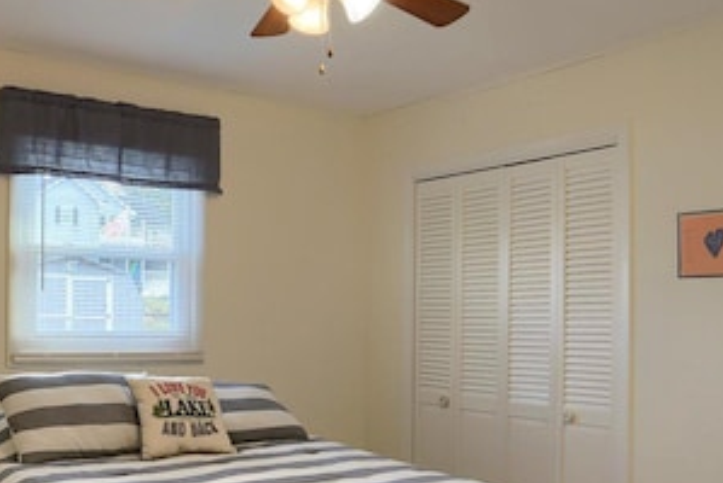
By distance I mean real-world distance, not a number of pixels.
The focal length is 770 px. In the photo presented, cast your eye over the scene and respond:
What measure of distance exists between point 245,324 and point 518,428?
1449 mm

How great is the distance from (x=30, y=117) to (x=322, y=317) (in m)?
1.91

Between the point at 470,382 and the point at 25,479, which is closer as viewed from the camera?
the point at 25,479

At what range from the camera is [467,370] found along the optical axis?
4.02m

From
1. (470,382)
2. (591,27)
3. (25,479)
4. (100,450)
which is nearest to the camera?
(25,479)

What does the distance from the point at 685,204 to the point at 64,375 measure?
2.58 meters

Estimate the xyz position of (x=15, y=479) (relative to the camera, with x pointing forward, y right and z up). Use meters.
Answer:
(2.36, -1.15, -0.79)

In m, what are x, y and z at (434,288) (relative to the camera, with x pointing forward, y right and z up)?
(4.22, 0.37, -0.26)

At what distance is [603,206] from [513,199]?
0.45 meters

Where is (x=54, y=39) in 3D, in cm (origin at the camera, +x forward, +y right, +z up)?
(319, -131, 86)

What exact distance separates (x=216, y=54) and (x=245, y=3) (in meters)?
0.58

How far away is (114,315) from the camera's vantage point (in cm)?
357

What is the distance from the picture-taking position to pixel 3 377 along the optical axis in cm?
288

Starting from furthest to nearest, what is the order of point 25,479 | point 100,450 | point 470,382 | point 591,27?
point 470,382 → point 591,27 → point 100,450 → point 25,479

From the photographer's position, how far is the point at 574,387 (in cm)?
358

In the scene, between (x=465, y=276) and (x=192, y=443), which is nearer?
(x=192, y=443)

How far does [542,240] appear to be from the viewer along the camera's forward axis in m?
3.76

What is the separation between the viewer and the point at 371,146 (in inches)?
182

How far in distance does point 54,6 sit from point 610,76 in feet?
7.65

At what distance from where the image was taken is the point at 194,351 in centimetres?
380

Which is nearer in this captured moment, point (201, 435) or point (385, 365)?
point (201, 435)

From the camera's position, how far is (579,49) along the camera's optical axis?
11.7 ft

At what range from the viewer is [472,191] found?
4077 millimetres
